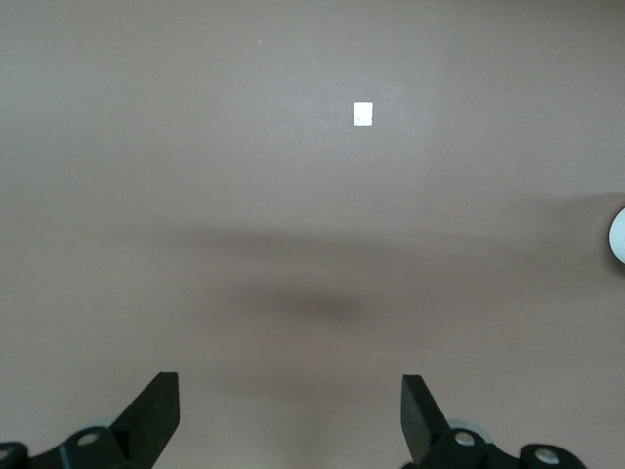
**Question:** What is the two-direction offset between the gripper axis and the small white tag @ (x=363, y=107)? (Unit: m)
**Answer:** right by 0.073 m / up by 0.205 m

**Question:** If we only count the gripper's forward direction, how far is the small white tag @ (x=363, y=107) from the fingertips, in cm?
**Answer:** approx. 35.5 cm

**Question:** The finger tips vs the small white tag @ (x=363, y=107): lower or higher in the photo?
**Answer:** lower

